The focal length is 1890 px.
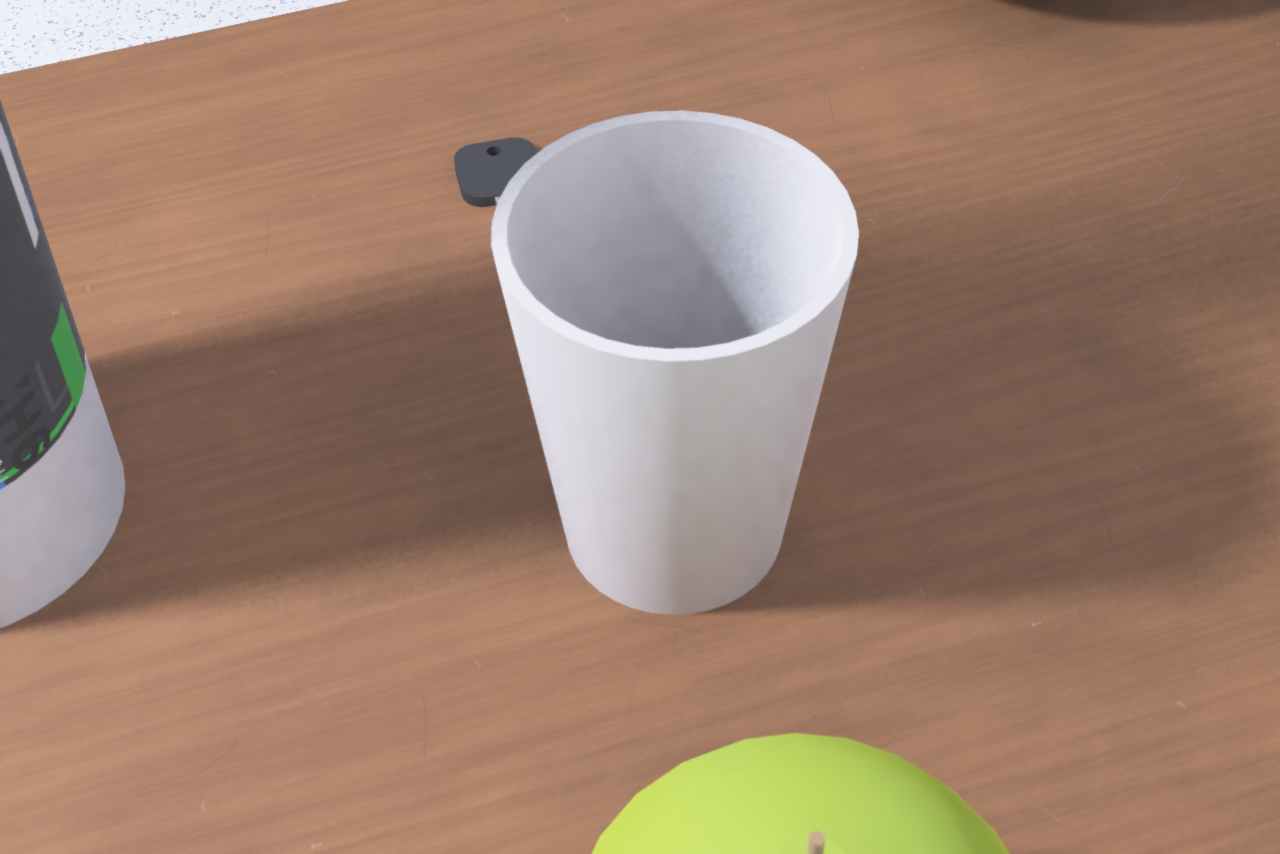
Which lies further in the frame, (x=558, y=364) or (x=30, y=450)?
(x=30, y=450)

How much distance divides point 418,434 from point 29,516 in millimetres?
94

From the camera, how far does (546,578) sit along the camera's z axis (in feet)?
1.395

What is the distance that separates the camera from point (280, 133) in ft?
1.736

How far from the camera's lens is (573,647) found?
413 millimetres

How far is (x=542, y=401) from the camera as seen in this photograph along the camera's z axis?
0.376m

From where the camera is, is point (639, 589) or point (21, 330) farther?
point (639, 589)

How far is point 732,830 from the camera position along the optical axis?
299mm

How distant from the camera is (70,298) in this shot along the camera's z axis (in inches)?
19.15

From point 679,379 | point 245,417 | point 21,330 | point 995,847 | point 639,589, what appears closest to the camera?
point 995,847

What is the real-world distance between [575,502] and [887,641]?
7.6 cm

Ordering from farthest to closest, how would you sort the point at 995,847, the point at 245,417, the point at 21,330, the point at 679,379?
1. the point at 245,417
2. the point at 21,330
3. the point at 679,379
4. the point at 995,847

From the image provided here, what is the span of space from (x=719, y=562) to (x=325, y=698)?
0.292 feet

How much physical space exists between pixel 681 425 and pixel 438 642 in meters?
0.090

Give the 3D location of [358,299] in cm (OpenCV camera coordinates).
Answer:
(-7.2, -3.3, 48.5)

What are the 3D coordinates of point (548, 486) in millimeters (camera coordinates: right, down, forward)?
(-21, 14, 443)

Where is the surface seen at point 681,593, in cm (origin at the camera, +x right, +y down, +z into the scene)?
(0.9, 3.6, 41.0)

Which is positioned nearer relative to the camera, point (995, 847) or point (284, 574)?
point (995, 847)

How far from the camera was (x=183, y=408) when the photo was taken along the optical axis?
1.511ft

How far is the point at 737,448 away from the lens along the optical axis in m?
0.369

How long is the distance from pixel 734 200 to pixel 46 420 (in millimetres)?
151

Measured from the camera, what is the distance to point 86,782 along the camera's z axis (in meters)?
0.392

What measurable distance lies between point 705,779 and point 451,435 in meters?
0.163
